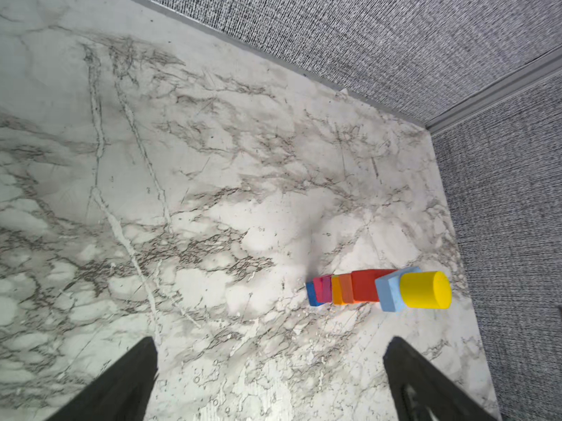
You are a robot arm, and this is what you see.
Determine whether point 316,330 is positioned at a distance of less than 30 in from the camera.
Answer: yes
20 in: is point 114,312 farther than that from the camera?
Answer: no
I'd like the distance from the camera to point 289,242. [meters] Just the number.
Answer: 0.34
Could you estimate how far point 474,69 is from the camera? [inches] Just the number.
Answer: 22
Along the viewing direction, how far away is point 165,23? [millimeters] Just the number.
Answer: 313
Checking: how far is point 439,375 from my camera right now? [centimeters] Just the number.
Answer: 7
